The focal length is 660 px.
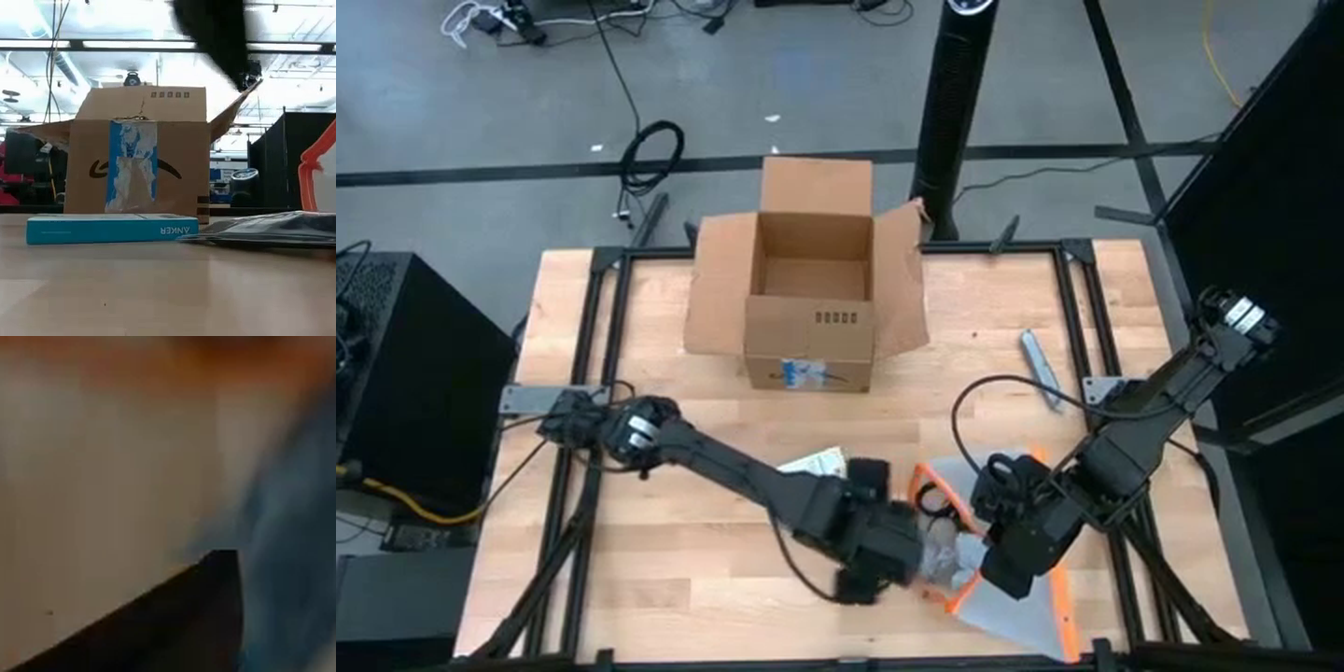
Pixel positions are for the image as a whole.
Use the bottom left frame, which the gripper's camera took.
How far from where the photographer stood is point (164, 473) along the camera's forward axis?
0.787 ft

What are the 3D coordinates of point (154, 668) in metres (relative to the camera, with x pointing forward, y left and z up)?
(0.074, 0.001, -0.018)

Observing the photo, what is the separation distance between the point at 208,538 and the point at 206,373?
57 mm

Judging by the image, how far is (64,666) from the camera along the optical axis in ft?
0.239

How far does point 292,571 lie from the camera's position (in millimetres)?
218

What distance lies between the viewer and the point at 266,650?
8.70 inches

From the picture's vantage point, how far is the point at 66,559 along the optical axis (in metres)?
0.254

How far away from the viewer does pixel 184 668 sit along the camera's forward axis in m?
0.083

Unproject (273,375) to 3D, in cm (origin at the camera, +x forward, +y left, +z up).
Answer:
(22.3, -3.6, 4.4)

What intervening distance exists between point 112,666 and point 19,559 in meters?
0.196

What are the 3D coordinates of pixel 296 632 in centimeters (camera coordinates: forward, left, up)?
(21.7, -4.2, -4.2)

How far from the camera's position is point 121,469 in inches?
9.71

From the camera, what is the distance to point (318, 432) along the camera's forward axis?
215 mm

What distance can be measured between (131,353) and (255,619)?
0.104 metres

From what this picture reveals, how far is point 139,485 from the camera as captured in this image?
0.244m
